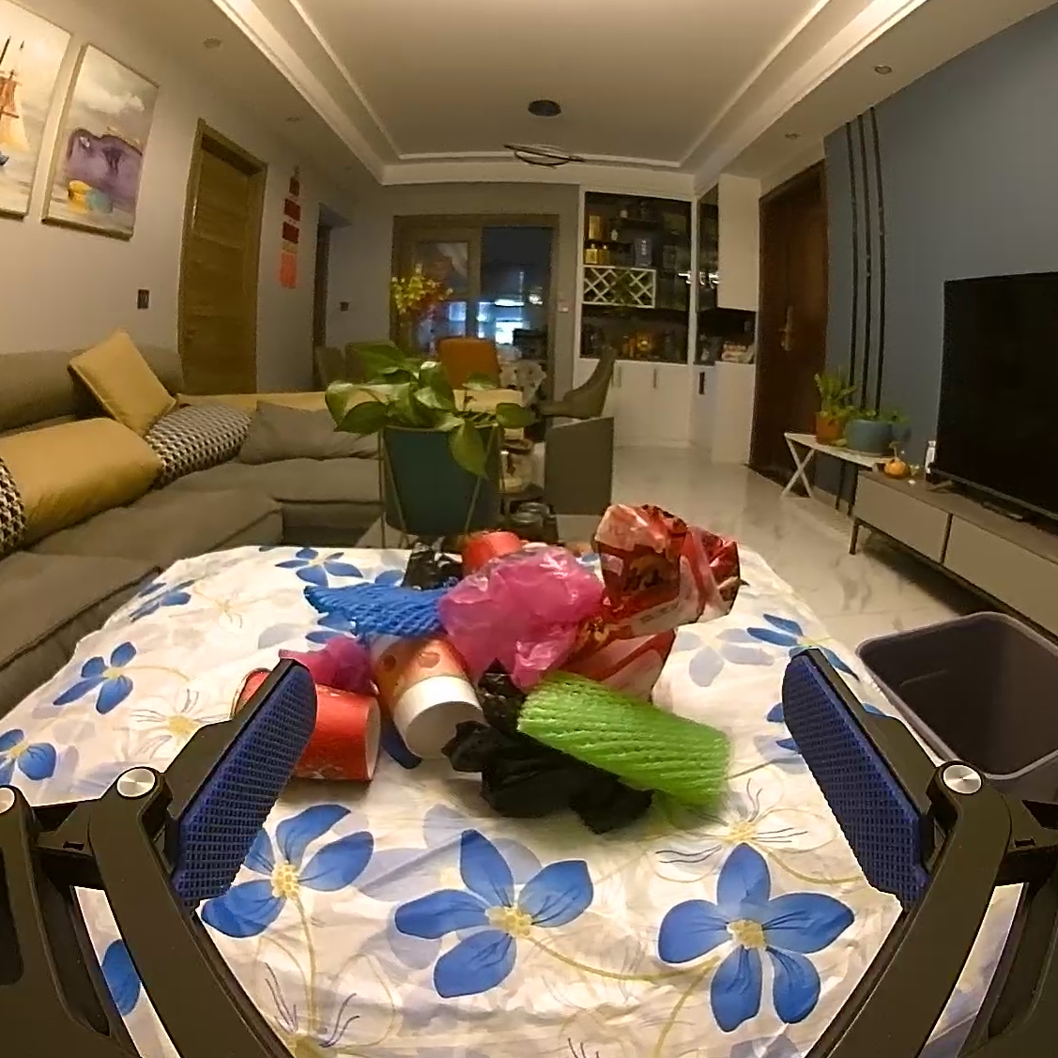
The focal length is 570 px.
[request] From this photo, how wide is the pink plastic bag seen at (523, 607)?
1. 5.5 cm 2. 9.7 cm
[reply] 2
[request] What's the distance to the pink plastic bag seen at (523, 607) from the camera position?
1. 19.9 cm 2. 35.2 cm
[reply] 2
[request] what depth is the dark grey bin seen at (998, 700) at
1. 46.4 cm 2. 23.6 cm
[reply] 1
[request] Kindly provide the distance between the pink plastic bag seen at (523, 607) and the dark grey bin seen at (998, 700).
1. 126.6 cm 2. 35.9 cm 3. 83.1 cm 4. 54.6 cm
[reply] 4
